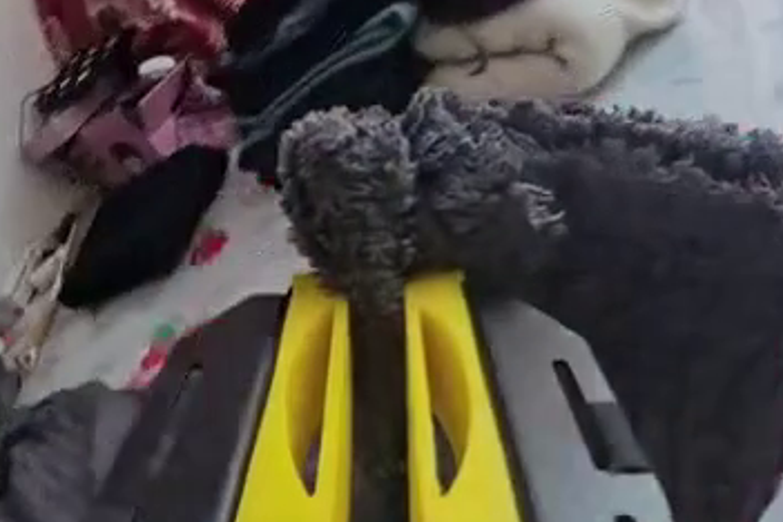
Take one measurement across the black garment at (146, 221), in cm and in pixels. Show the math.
Physical size ~ 36.7 cm
Opposite edges: (102, 305), (187, 145)
Size in pixels = sqrt((187 - 102)**2 + (305 - 145)**2) = 181 px
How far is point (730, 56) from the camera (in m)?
0.618
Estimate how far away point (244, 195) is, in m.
1.125
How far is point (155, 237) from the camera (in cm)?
107.7
